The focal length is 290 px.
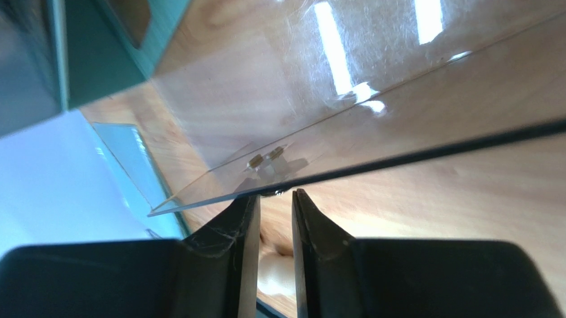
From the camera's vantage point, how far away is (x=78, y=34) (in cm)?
24.1

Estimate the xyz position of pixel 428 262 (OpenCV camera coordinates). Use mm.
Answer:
(17, 12, 33)

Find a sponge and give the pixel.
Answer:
(277, 275)

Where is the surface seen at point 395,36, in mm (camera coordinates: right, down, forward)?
(47, -51, 120)

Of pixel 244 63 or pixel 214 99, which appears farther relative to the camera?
pixel 214 99

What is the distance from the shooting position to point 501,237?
13.4 cm

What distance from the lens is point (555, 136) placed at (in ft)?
0.336

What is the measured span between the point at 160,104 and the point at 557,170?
0.315m

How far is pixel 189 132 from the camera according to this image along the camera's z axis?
11.64 inches

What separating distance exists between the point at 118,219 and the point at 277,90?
69.8 cm

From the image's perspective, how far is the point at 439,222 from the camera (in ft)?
0.499

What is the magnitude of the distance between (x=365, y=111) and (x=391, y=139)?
0.063 feet

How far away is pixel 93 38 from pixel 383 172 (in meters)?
0.267

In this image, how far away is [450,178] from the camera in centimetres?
13.5

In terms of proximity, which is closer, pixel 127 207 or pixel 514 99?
pixel 514 99

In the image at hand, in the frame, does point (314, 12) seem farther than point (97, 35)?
No

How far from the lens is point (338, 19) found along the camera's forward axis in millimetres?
133

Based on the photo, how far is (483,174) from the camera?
0.125 meters
